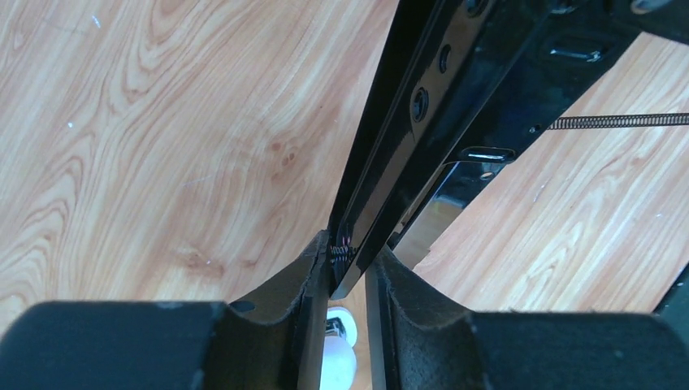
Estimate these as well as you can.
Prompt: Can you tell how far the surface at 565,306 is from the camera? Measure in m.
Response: 0.241 m

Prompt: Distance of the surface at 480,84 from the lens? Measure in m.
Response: 0.066 m

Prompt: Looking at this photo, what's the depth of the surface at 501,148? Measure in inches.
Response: 3.4 in

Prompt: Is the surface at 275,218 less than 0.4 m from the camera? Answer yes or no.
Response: yes

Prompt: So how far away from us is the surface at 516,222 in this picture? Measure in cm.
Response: 23.2 cm

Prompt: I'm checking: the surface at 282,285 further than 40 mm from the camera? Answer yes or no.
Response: yes

